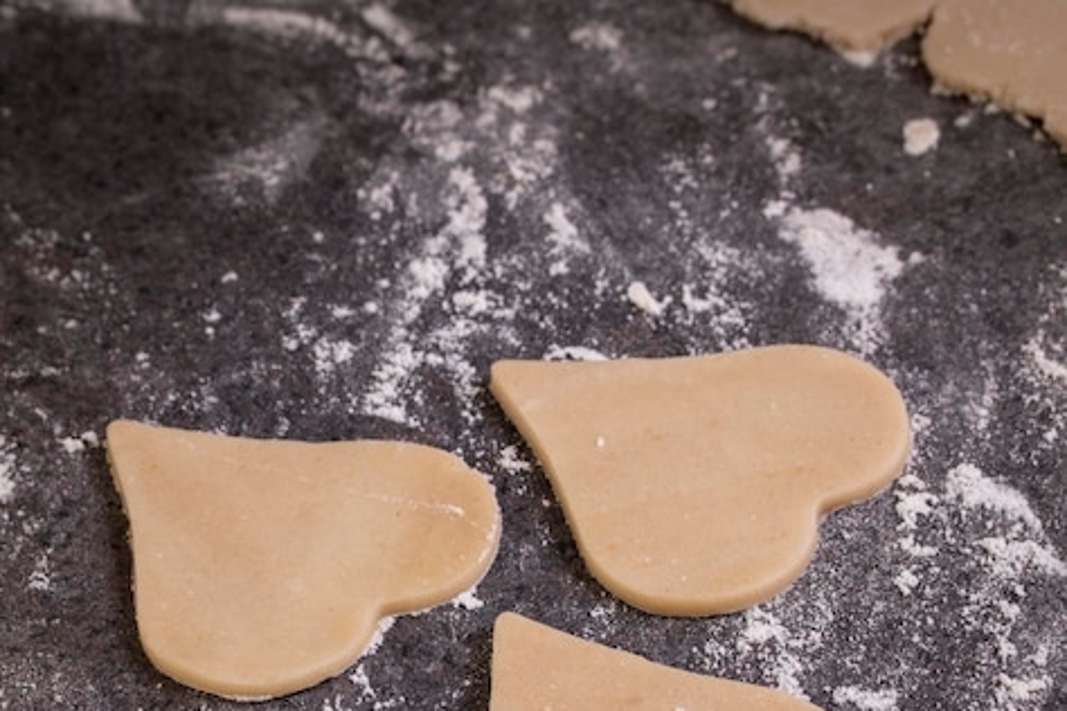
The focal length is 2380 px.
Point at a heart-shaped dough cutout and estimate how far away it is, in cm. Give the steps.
Pixel: (707, 464)
Edge pixels: (545, 469), (906, 455)
Apparent size = √((906 - 545)² + (469 - 455)²) = 361 px
Actual size ≈ 6.6 cm
Distance = focal length × actual size / apparent size = 2380 × 6.6 / 361 = 43.5 cm
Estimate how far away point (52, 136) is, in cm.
51.9
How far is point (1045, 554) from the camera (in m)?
0.43
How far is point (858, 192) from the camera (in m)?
0.49
